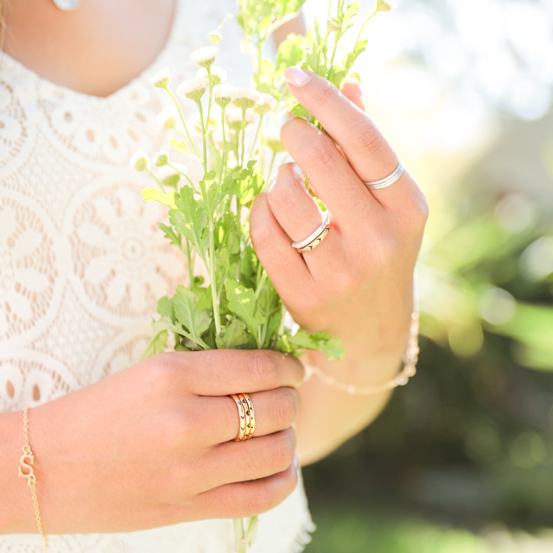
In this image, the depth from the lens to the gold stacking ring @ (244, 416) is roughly 35.1 centimetres.
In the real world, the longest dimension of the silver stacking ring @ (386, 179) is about 1.6 centimetres.
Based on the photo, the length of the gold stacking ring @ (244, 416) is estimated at 2.0 centimetres.
